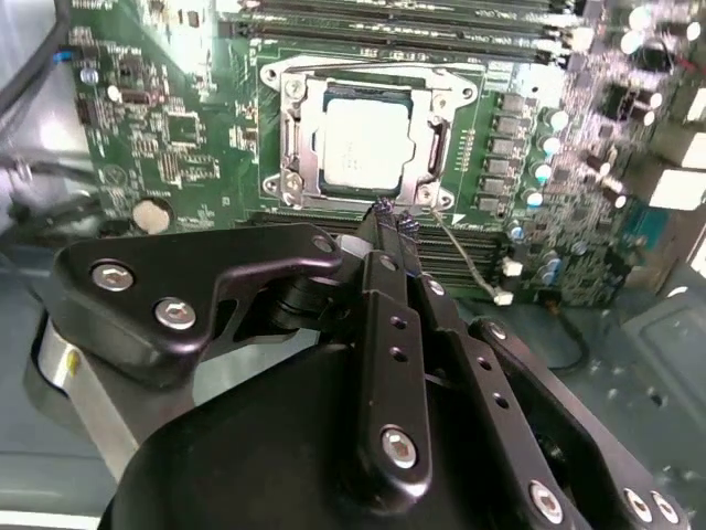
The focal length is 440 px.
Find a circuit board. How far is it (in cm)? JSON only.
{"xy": [232, 113], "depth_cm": 21.6}
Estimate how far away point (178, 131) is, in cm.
22.2
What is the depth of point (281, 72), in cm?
20.4
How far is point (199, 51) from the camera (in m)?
0.20
